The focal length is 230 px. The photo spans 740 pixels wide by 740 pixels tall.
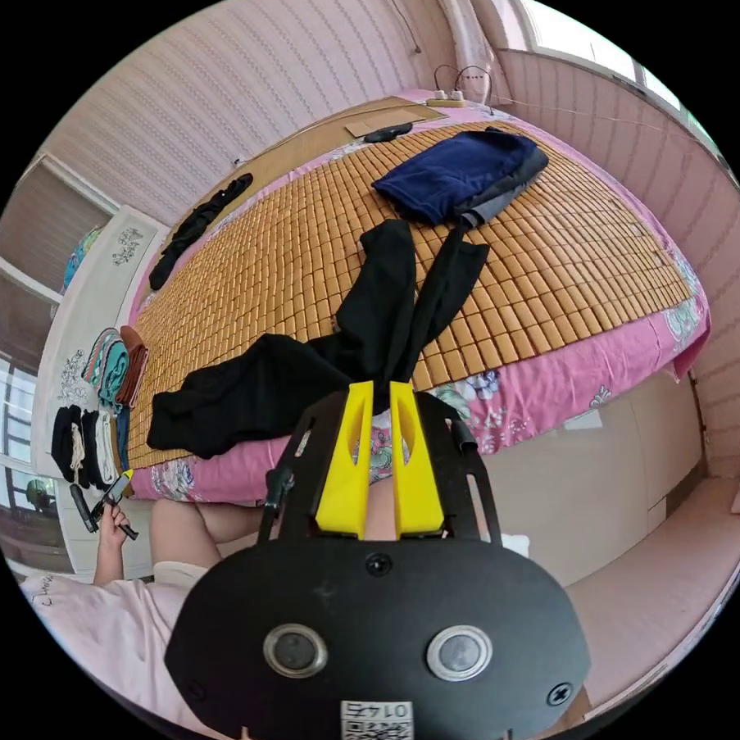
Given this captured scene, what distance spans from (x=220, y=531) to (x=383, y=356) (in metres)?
0.667

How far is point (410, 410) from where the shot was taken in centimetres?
9.6

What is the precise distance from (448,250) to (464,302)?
3.54 inches

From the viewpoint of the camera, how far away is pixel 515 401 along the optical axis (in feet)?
0.793

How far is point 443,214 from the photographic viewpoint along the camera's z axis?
1.065 feet

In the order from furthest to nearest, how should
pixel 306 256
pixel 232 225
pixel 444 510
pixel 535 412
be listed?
pixel 232 225, pixel 306 256, pixel 535 412, pixel 444 510

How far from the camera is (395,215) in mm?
392

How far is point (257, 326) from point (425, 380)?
0.339 metres

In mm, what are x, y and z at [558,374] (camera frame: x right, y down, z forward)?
(234, 3, 228)

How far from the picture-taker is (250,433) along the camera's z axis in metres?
0.346

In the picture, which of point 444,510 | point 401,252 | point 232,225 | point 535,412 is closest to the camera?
point 444,510

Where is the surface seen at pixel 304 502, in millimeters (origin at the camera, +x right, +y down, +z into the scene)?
(-20, 39, 61)

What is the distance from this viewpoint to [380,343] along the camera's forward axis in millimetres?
307

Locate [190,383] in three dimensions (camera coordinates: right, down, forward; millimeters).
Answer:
(-384, 24, 406)

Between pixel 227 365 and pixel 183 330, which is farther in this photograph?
pixel 183 330

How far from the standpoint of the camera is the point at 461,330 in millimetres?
284

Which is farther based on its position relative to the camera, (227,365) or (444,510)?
(227,365)

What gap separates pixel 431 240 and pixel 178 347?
0.707 m

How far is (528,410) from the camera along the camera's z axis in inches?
9.34

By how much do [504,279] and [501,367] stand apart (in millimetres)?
133

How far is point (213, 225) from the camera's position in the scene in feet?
2.530

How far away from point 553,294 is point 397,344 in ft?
0.772

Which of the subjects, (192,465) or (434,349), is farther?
(192,465)
